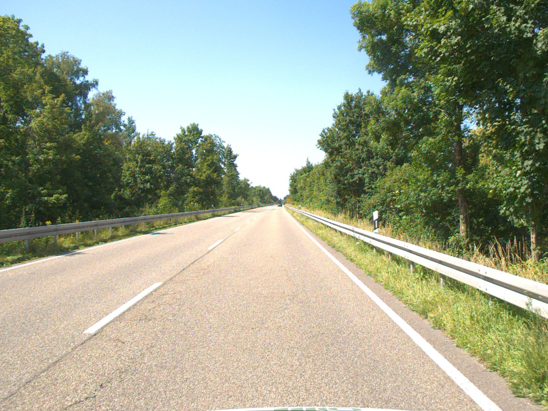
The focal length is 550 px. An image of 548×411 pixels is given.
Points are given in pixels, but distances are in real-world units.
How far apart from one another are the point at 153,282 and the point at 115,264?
359cm

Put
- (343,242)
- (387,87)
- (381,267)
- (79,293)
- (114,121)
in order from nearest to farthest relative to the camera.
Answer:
(79,293), (381,267), (343,242), (387,87), (114,121)

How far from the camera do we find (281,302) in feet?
28.5

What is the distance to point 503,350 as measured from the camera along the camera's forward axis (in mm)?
5368

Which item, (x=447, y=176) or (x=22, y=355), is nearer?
(x=22, y=355)

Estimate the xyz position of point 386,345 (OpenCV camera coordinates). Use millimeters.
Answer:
(1244, 1469, 6078)

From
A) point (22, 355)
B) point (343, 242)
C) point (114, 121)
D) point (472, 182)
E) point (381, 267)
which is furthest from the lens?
point (114, 121)

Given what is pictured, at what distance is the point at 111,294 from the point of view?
370 inches

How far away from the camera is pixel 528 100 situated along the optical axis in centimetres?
1266

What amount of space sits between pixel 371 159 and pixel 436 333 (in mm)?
35883

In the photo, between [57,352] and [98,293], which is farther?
[98,293]

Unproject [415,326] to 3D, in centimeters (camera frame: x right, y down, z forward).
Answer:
(182, 148, 706)

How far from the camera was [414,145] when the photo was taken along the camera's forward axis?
24111 millimetres

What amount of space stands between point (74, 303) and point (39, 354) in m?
2.89

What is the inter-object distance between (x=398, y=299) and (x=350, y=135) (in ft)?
117

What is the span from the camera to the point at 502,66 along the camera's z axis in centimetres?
1269

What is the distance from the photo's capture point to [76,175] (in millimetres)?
35879

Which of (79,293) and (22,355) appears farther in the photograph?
(79,293)

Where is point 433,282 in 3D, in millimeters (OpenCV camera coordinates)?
(2610, 1196, 9007)

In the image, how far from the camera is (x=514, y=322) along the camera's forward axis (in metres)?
6.14

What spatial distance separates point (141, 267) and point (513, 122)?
362 inches

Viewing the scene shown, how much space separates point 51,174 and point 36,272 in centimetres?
1604

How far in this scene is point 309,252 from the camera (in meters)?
17.8
